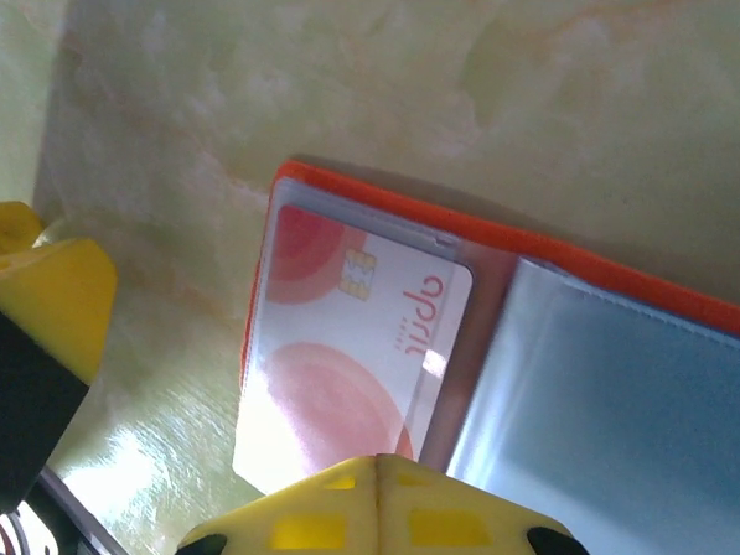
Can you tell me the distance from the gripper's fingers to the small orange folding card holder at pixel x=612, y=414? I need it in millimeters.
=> Measured from the fingertips, the small orange folding card holder at pixel x=612, y=414 is 48 millimeters away.
